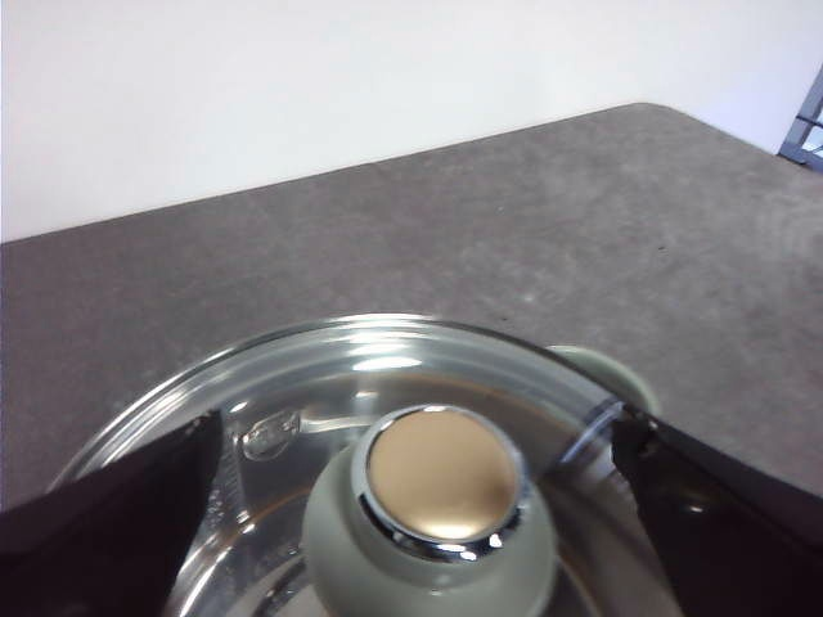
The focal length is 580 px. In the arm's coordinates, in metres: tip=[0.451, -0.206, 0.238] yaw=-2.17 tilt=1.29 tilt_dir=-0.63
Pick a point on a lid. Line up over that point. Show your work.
Lid: at (298, 392)
Where the gripper would land: (411, 504)
Gap right in the picture ≈ -0.047 m
Gap up in the picture ≈ 0.101 m
Picture right, in the arm's axes = (cos(yaw), sin(yaw)) = (cos(-2.17), sin(-2.17)) = (-0.564, -0.826)
Picture up, in the arm's axes = (-sin(yaw), cos(yaw)) = (0.826, -0.564)
Move = gap right · picture right + gap up · picture up = -0.047 · (-0.564, -0.826) + 0.101 · (0.826, -0.564) = (0.110, -0.018) m
Goal = tip + move = (0.451, -0.206) + (0.110, -0.018) = (0.561, -0.224) m
Distance to move = √(0.110² + (-0.018)²) = 0.111 m
Lined up already (within 0.02 m)? 0.111 ≥ 0.02, so no
